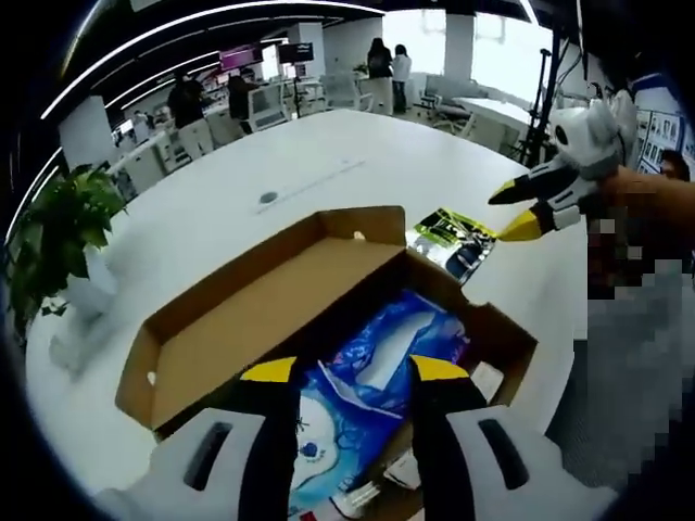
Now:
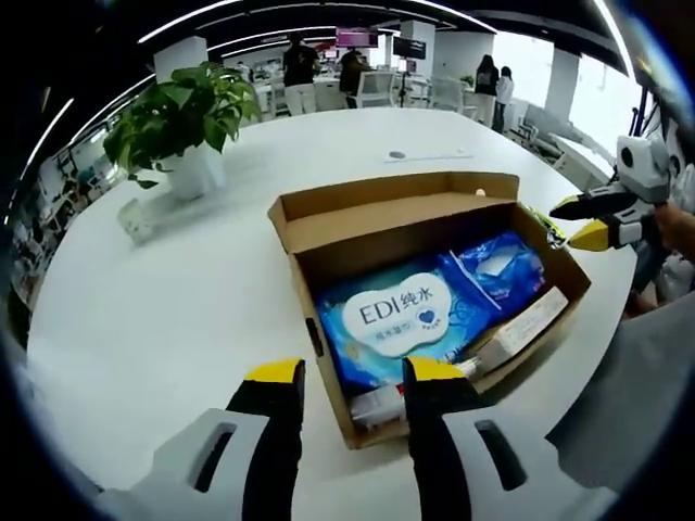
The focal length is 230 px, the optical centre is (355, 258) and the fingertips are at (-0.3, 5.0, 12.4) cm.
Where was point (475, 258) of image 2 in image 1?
[351, 367]
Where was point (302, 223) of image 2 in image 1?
[173, 347]
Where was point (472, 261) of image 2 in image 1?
[348, 372]
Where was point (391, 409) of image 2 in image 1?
out of view
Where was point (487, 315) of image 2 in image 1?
[383, 432]
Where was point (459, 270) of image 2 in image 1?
[333, 391]
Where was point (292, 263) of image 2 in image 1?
[157, 440]
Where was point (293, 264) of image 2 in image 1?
[158, 441]
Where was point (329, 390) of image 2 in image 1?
out of view
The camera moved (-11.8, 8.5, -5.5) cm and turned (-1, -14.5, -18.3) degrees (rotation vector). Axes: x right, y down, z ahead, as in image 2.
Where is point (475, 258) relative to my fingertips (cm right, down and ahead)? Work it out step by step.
Same point in image 1: (351, 367)
Lens distortion: small
Without the rotation = (351, 367) rotated by (1, 14.5, 18.3) degrees = (375, 366)
Parallax in y = 366 - 258 = 108 px
Pixels from centre = 366 - 258 = 108 px
Depth = (focal length · move down - pixels from centre · move ahead) / parallax = (230 · 8.5 - 108 · (-5.5)) / 108 = (1955 - (-594)) / 108 = 2549 / 108 = 23.6 cm
Right of the camera ≈ 13.6 cm
Down from the camera ≈ 0.1 cm
From the fingertips = (right, down, depth) - fingertips = (13.6, 0.1, 23.6) - (-0.3, 5.0, 12.4) = (13.9, -4.9, 11.2) cm
Would the fingertips close on that exact spot? no
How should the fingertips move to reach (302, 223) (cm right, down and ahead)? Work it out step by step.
Same point in image 1: (173, 347)
Lens distortion: too large to triangulate
Estimated depth ≈ 28.8 cm
Right of the camera ≈ -6.8 cm
Down from the camera ≈ -4.5 cm
From the fingertips = (right, down, depth) - fingertips = (-6.8, -4.5, 28.8) - (-0.3, 5.0, 12.4) = (-6.5, -9.5, 16.4) cm
Would the fingertips close on that exact spot? no
